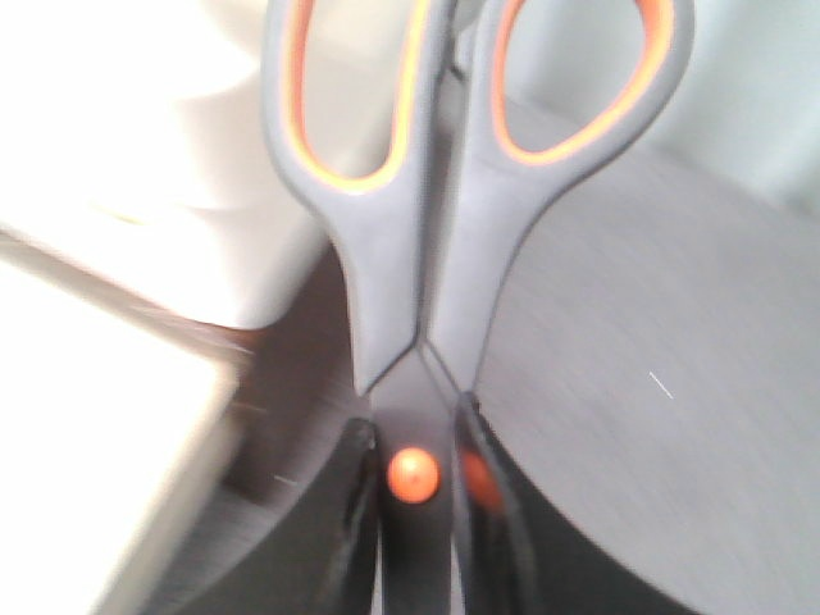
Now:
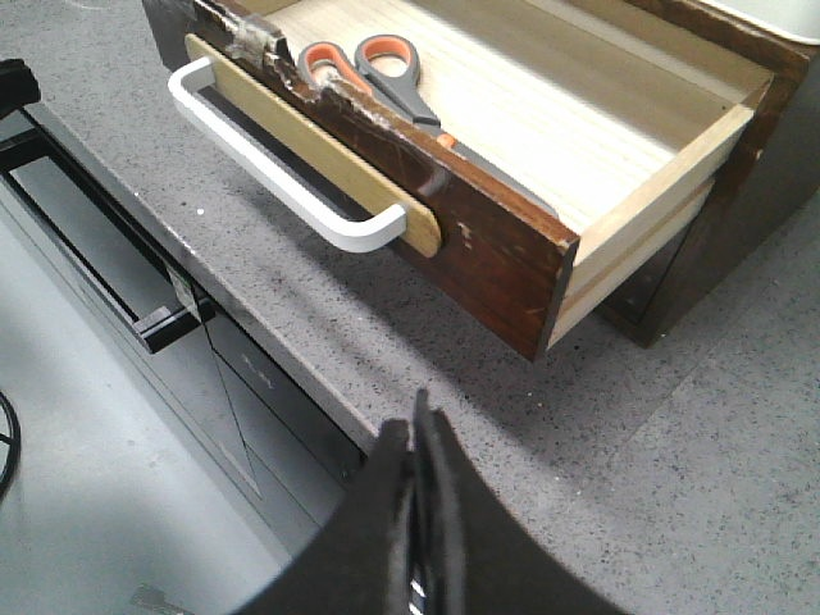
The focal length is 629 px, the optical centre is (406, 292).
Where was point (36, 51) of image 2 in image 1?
out of view
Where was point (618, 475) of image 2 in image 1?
out of view
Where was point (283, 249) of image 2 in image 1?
out of view
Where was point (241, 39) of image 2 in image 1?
out of view
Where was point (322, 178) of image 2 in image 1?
out of view
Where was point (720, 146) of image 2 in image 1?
[195, 439]
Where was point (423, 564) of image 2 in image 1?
on the gripper
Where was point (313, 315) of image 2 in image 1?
out of view
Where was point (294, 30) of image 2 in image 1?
out of view
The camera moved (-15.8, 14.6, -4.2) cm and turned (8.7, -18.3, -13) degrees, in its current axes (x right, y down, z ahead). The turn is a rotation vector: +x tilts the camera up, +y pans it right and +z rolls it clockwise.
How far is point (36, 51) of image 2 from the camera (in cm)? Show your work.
In image 1: out of view, so can't triangulate
Depth ≈ 62.1 cm
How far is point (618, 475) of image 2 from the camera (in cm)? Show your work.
In image 1: out of view, so can't triangulate
Depth ≈ 36.3 cm
